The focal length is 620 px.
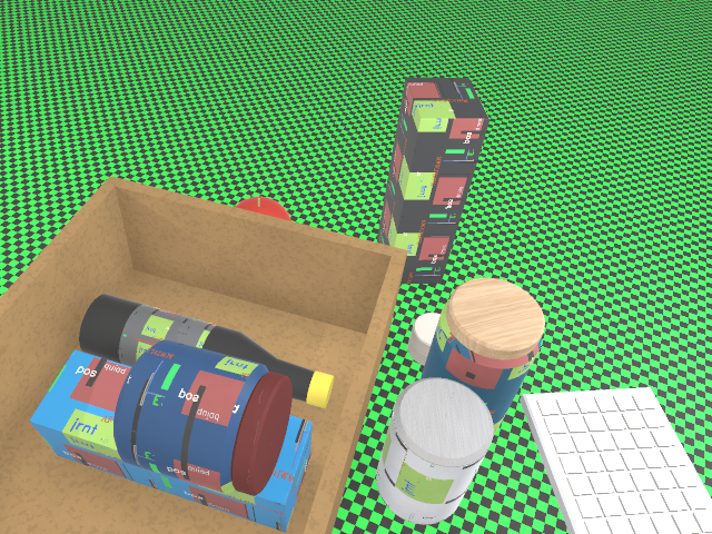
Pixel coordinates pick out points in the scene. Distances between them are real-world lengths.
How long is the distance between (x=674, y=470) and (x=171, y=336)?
455 millimetres

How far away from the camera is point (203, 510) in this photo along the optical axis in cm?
49.9

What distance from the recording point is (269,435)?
0.405 metres

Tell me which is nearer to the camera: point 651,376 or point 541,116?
point 651,376

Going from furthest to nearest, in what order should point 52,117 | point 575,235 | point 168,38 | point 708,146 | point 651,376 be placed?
point 168,38, point 708,146, point 52,117, point 575,235, point 651,376

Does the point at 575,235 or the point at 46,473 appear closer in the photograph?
the point at 46,473

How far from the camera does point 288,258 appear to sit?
596 millimetres

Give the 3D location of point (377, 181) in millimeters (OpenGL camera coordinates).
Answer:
(28, 113, -829)

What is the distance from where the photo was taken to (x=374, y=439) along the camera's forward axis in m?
0.564

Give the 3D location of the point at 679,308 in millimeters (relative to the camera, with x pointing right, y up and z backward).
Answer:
(362, -47, -721)

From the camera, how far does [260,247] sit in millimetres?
595

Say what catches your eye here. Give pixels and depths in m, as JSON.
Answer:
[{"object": "box", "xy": [431, 172], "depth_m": 0.592}, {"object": "can", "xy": [433, 450], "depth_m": 0.442}, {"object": "jar", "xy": [487, 340], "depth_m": 0.466}]

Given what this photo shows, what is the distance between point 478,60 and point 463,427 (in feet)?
2.652

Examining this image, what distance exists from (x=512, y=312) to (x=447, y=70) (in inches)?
26.78

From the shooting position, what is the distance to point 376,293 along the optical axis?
59.8 cm

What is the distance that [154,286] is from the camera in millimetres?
658

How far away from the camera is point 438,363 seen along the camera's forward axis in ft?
1.676

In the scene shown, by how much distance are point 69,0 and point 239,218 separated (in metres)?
0.821
